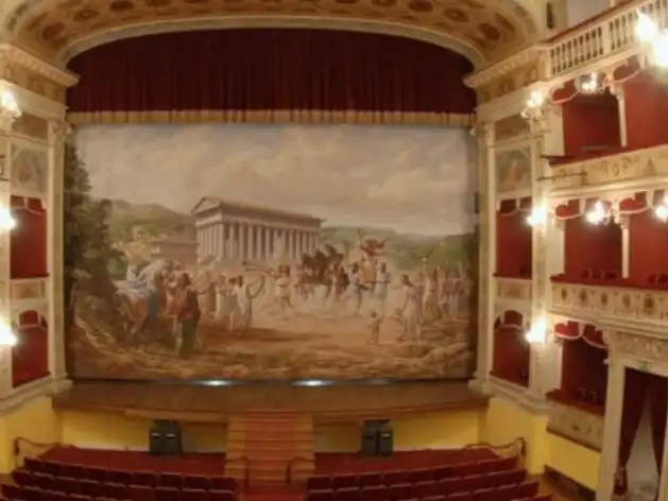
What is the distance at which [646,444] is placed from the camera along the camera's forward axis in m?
12.9

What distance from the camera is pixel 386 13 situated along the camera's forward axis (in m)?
17.2

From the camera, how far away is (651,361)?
11569mm

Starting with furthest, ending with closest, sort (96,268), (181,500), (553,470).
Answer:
1. (96,268)
2. (553,470)
3. (181,500)

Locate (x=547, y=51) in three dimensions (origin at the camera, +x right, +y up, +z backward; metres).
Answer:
(4.24, 3.96, -14.61)

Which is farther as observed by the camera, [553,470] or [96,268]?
[96,268]

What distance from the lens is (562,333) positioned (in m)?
14.3

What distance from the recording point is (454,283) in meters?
17.9

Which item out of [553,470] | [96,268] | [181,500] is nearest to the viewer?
[181,500]

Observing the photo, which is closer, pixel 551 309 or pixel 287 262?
pixel 551 309

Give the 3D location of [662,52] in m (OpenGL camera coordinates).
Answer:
(2.66, 1.61, -6.00)

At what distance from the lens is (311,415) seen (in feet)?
49.0

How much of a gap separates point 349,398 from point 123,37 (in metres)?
10.2

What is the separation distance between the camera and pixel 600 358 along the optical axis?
1469 centimetres

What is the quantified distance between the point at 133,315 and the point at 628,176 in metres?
11.4

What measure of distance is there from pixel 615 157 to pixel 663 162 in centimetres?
116

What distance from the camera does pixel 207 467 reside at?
14793 mm

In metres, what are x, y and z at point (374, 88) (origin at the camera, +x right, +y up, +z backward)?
(0.97, 3.92, -17.61)

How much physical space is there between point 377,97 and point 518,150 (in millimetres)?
3825

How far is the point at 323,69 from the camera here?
1761cm

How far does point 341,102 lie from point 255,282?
4.84 m

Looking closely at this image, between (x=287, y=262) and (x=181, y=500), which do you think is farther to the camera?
(x=287, y=262)

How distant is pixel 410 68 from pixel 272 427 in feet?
29.9
